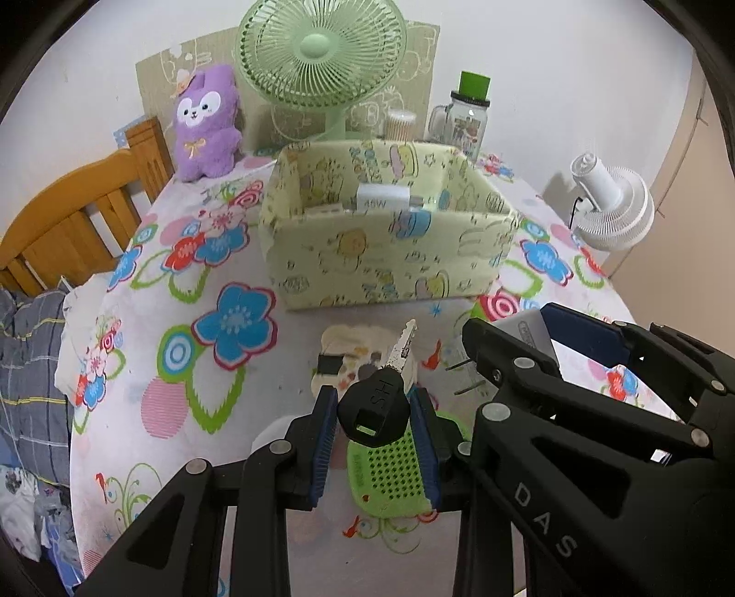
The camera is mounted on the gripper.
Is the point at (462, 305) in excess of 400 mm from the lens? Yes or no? No.
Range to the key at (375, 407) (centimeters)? Looks like 11.1 cm.
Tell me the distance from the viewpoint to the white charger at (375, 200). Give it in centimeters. It's roughly 27.5 cm from the lens.
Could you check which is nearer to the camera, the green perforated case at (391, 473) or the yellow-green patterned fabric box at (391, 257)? The green perforated case is closer.
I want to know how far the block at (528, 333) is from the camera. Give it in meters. Estimated at 0.128 m.
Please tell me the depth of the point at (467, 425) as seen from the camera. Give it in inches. 7.8 in from the camera.
